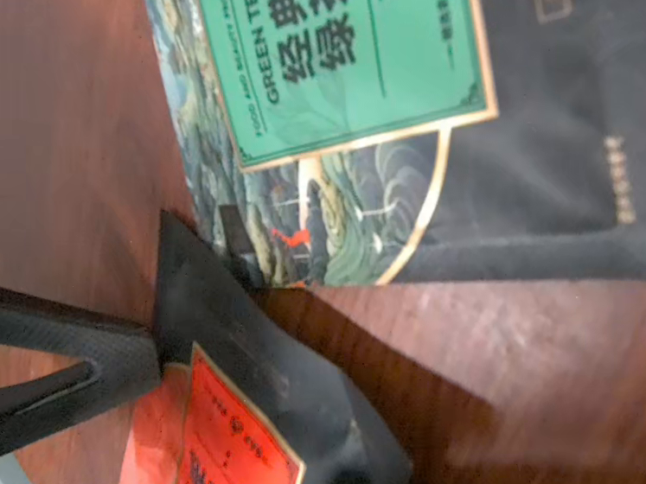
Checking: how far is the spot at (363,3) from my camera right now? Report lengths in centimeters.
8.3 cm.

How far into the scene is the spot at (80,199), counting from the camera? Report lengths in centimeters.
15.6 cm.

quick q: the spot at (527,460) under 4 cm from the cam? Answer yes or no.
No.

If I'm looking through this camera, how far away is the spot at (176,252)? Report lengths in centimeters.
12.9 cm.

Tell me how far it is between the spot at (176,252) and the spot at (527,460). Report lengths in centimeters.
8.1 cm.

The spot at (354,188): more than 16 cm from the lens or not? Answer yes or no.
No.

